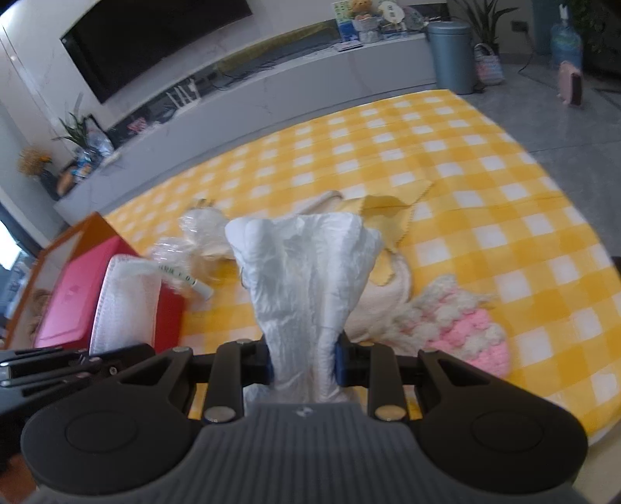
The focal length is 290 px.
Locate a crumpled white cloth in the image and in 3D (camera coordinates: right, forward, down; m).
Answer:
(307, 271), at (0.001, 0.113, 0.004)

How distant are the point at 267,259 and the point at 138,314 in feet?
0.366

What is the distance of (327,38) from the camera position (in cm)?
135.1

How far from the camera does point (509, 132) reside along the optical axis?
0.884 m

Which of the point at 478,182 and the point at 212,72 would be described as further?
the point at 212,72

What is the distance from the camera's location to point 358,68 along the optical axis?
1285 mm

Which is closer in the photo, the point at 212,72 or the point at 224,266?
the point at 224,266

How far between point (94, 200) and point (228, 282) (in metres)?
2.241

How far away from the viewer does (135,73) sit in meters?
1.291

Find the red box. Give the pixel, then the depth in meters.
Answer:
[70, 295], 0.214 meters

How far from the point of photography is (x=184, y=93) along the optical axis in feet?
4.961

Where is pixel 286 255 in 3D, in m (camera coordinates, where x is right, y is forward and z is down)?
(-0.007, 0.115, -0.002)

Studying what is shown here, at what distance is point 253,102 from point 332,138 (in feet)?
4.142

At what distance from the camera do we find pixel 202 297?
308mm

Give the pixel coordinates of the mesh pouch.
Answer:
(128, 302)

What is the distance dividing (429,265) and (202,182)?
0.413 m

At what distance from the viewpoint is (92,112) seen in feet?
4.876

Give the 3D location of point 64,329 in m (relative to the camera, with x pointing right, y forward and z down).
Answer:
(-0.211, 0.183, 0.060)

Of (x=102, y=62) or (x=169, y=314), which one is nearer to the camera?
(x=169, y=314)

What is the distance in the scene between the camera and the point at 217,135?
1564 mm
